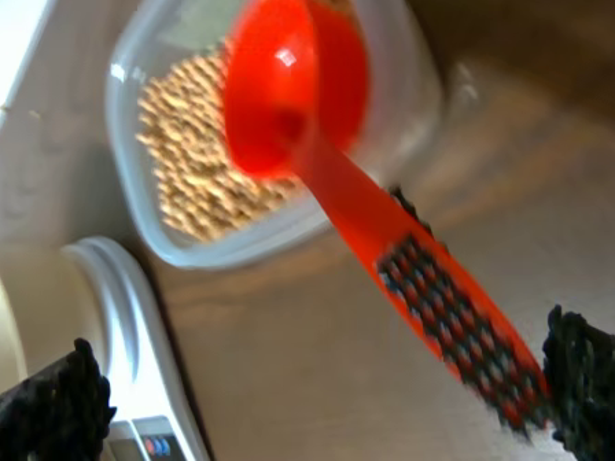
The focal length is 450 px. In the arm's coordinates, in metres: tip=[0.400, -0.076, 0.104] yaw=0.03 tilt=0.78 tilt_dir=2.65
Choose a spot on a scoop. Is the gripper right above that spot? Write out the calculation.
Scoop: at (295, 84)
Spot straight below the gripper: (494, 281)
Error right in the image ≈ -0.058 m
Error up in the image ≈ 0.078 m
Image right, in the arm's axes = (cos(yaw), sin(yaw)) = (cos(0.03), sin(0.03)) = (1.000, 0.030)
Image up, in the arm's axes = (-sin(yaw), cos(yaw)) = (-0.030, 1.000)
Move = error right × image right + error up × image up = -0.058 × (1.000, 0.030) + 0.078 × (-0.030, 1.000) = (-0.060, 0.076) m
New position = tip + move = (0.400, -0.076) + (-0.060, 0.076) = (0.340, 0.000) m
Length of the move = √((-0.060)² + 0.076²) = 0.097 m
Lined up (within 0.02 m)? 0.097 ≥ 0.02, so no
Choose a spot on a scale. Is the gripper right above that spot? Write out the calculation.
Scale: at (153, 431)
Spot straight below the gripper: (494, 281)
Error right in the image ≈ -0.260 m
Error up in the image ≈ -0.162 m
Image right, in the arm's axes = (cos(yaw), sin(yaw)) = (cos(0.03), sin(0.03)) = (1.000, 0.030)
Image up, in the arm's axes = (-sin(yaw), cos(yaw)) = (-0.030, 1.000)
Move = error right × image right + error up × image up = -0.260 × (1.000, 0.030) + (-0.162) × (-0.030, 1.000) = (-0.255, -0.170) m
New position = tip + move = (0.400, -0.076) + (-0.255, -0.170) = (0.145, -0.246) m
Length of the move = √((-0.255)² + (-0.170)²) = 0.306 m
Lined up (within 0.02 m)? 0.306 ≥ 0.02, so no
